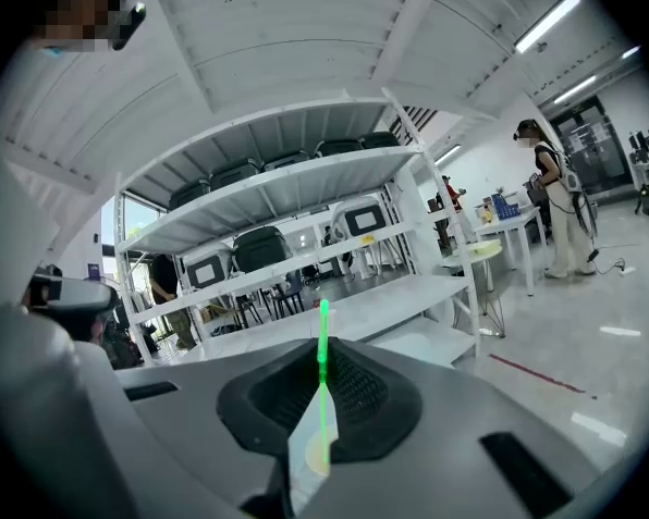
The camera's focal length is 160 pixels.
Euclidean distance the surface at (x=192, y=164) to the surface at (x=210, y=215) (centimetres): 45
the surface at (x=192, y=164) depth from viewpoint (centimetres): 85
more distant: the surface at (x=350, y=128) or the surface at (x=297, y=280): surface at (x=297, y=280)
